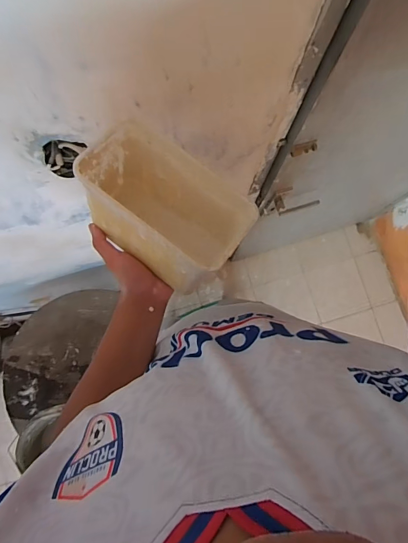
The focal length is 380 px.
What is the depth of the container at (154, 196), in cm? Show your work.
Endpoints: (87, 148), (229, 257)
True size ~ 22.8 cm
Size in the image = sqrt((229 - 87)**2 + (257 - 148)**2) = 179 px
Depth = focal length * true size / size in the image = 380 * 22.8 / 179 = 48.4 cm
